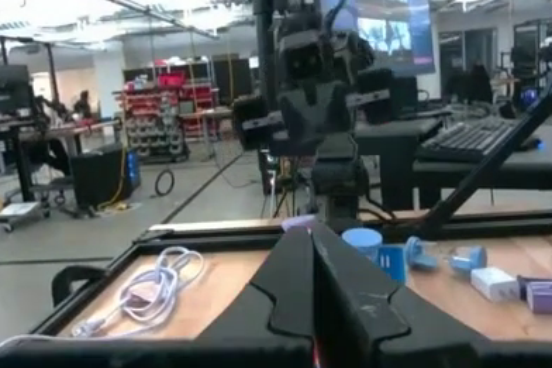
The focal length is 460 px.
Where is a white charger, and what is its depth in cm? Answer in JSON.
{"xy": [494, 282], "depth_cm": 53.4}
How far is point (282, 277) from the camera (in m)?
0.077
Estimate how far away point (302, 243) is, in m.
0.095
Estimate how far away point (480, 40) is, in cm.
473.7
